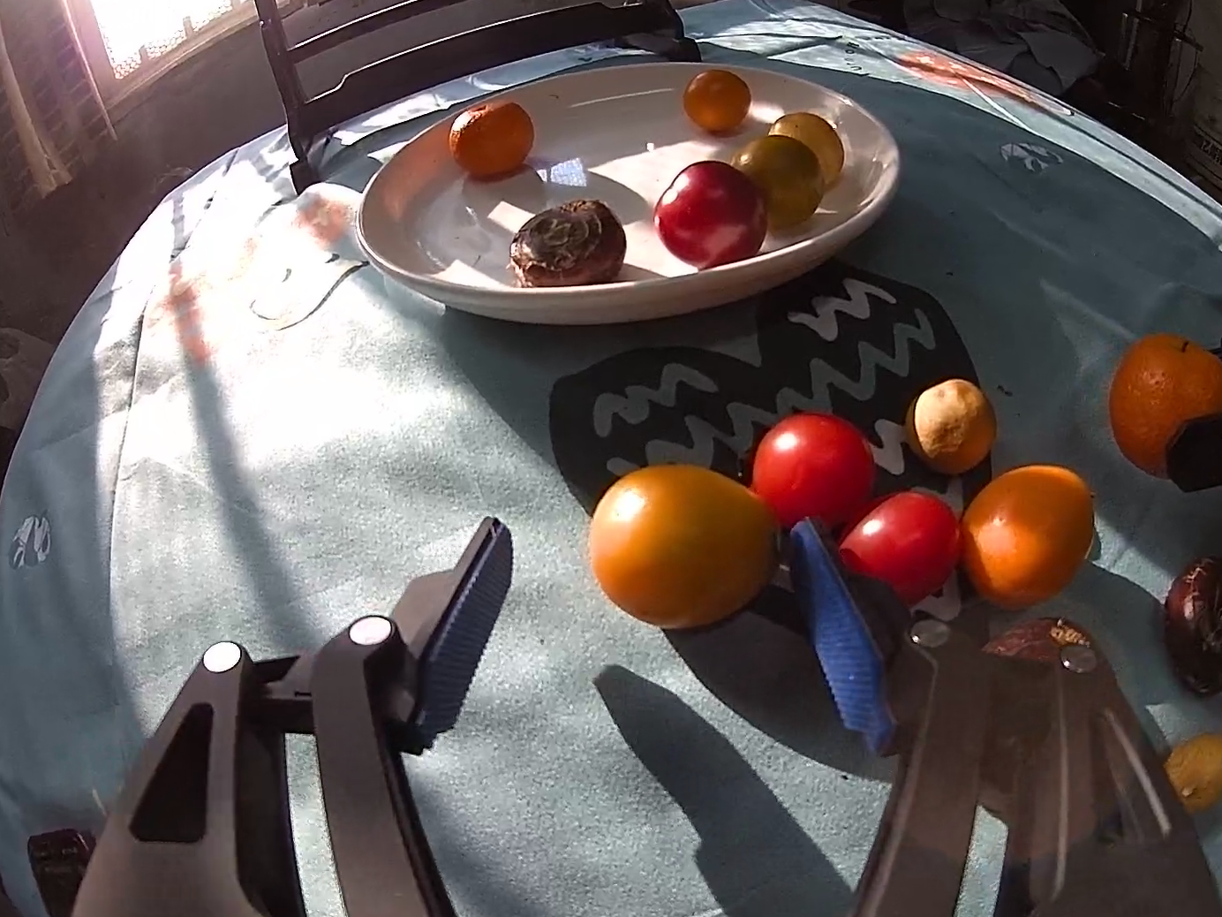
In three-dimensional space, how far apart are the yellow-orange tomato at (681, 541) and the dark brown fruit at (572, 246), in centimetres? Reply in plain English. The vector from the yellow-orange tomato at (681, 541) to the dark brown fruit at (572, 246) has a length of 11.5 centimetres.
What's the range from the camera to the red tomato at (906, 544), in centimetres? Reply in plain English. The distance between the lens and the red tomato at (906, 544) is 10.9 centimetres.
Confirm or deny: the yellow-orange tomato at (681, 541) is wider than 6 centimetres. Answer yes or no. No.
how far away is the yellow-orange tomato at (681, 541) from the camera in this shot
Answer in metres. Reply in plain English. The yellow-orange tomato at (681, 541) lies at roughly 0.106 metres from the camera.
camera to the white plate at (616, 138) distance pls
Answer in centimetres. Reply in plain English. The depth of the white plate at (616, 138) is 30.0 centimetres.
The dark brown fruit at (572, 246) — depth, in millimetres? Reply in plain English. Looking through the camera, the dark brown fruit at (572, 246) is about 183 millimetres away.
